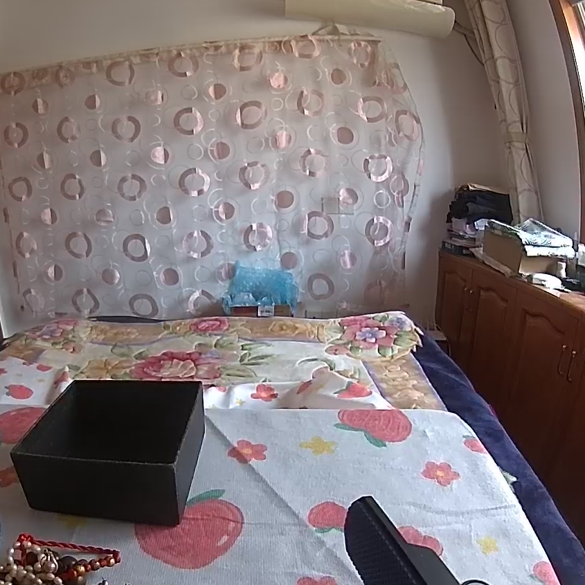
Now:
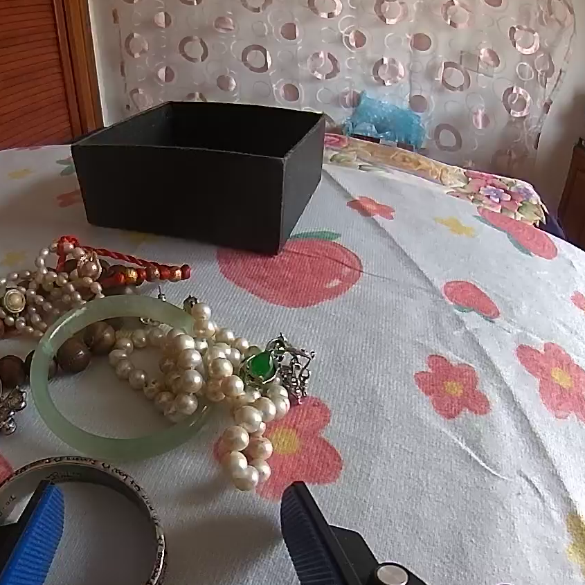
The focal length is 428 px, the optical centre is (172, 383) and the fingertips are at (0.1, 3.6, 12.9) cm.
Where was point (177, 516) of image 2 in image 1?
out of view
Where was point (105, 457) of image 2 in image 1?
out of view
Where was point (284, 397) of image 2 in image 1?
out of view
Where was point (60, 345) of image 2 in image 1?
out of view
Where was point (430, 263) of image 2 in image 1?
[296, 496]
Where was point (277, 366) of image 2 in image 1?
out of view
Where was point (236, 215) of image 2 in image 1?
[144, 503]
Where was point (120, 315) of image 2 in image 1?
out of view
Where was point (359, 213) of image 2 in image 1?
[238, 461]
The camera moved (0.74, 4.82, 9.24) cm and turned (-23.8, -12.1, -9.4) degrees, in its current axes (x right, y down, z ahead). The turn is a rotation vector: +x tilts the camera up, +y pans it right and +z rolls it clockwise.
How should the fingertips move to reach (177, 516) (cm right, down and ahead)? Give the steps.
In image 1: out of view, so can't triangulate
Estimated depth: about 12.8 cm
Right of the camera = (x - centre x) * depth / focal length = (177 - 172) * 12.8 / 428 = 0.1 cm
Down from the camera = (y - centre y) * depth / focal length = (516 - 383) * 12.8 / 428 = 4.0 cm
From the fingertips = (right, down, depth) - fingertips = (0.1, 4.0, 12.8) - (0.1, 3.6, 12.9) = (0.0, 0.4, -0.1) cm
Would closing now pinch that exact spot? yes
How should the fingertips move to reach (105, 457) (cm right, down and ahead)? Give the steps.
In image 1: out of view, so can't triangulate
Estimated depth: about 13.9 cm
Right of the camera = (x - centre x) * depth / focal length = (105 - 172) * 13.9 / 428 = -2.2 cm
Down from the camera = (y - centre y) * depth / focal length = (457 - 383) * 13.9 / 428 = 2.4 cm
From the fingertips = (right, down, depth) - fingertips = (-2.2, 2.4, 13.9) - (0.1, 3.6, 12.9) = (-2.3, -1.2, 1.0) cm
Would closing now pinch that exact spot? maybe
